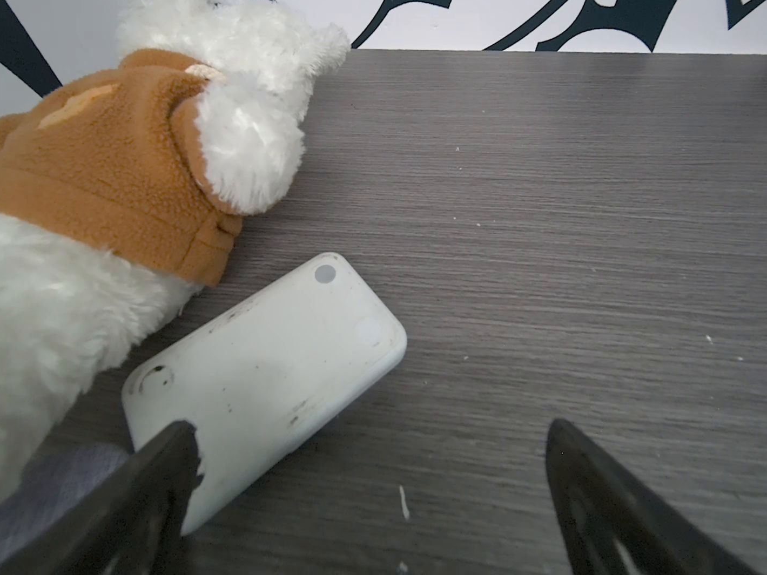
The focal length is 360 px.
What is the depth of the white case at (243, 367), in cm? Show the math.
Real span ≈ 6.4 cm
Opposite edges: (207, 323), (303, 442)
Span in the image = √((303 - 207)² + (442 - 323)²) = 153 px
Distance from the camera = focal length · real span / span in the image = 360 · 6.4 / 153 = 15.1 cm
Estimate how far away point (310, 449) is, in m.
0.15
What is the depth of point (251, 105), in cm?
12.5
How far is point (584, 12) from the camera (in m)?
0.37
